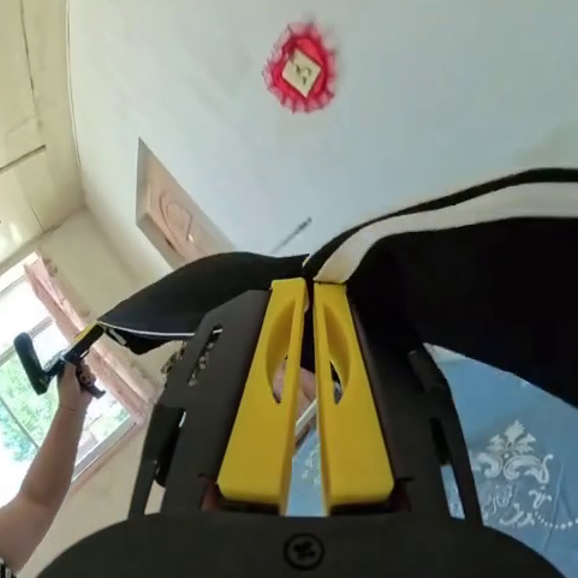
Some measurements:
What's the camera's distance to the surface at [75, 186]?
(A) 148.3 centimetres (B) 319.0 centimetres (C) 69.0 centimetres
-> B
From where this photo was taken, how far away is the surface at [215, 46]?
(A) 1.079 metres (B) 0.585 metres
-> A
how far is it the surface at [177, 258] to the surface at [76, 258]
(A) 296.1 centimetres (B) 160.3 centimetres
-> B
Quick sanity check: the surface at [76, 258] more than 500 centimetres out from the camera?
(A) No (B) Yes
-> A
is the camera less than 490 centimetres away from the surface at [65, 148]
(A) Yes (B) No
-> A
